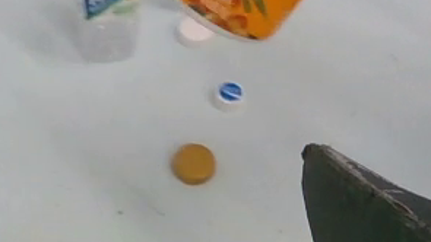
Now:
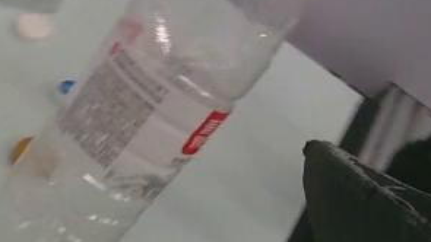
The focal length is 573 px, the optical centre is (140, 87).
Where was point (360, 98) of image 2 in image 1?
out of view
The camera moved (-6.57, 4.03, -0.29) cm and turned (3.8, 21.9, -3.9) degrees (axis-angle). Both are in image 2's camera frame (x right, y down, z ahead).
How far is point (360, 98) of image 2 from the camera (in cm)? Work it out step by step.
Match in image 1: out of view, so can't triangulate
Depth: about 80.9 cm
